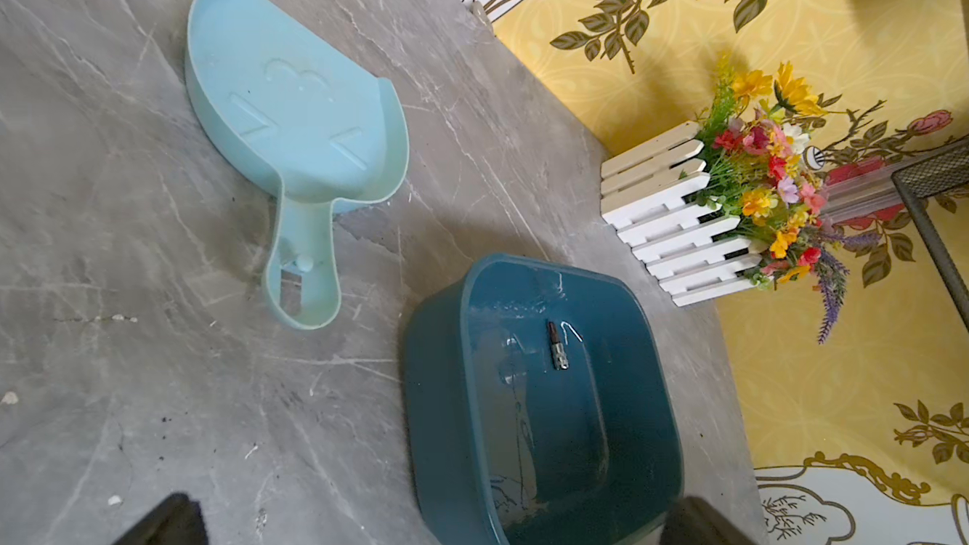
What horizontal direction, left or right, takes the dark teal storage box @ x=546, y=452 to the light blue dustpan in this picture?
left
The dark teal storage box @ x=546, y=452 remains still. In the picture, must the light blue dustpan travel down or up to get to it?
down
Would moving the gripper ahead by 100 millimetres carry its fingertips past the light blue dustpan? Yes or no?
No.
